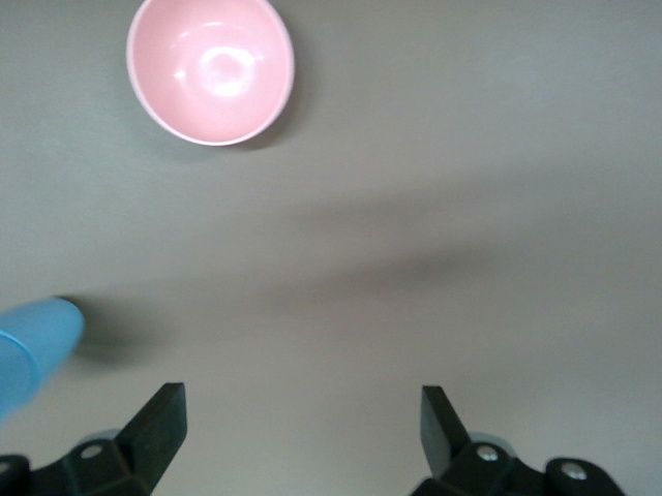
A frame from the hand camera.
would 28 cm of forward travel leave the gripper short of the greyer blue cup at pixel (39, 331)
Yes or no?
no
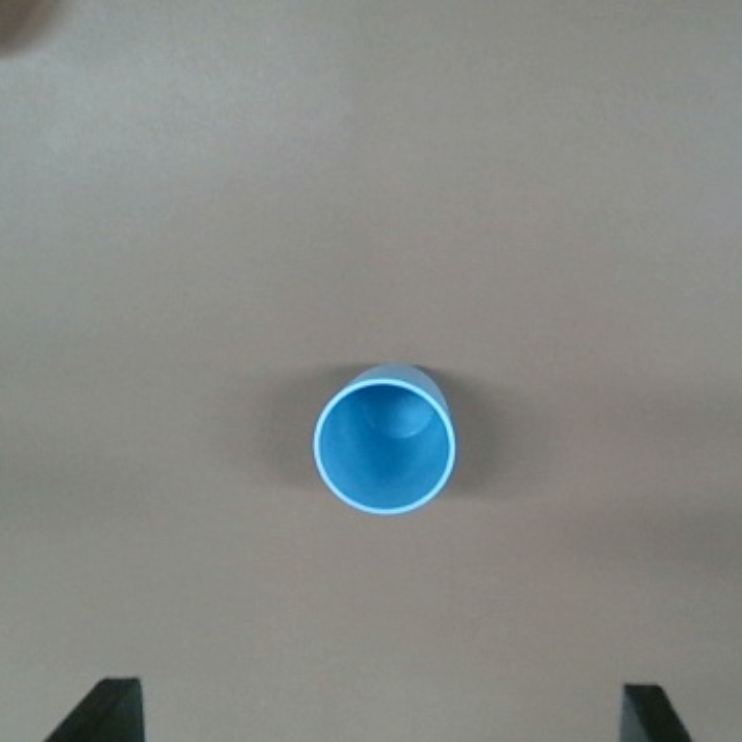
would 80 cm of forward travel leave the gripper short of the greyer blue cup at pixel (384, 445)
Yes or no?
no
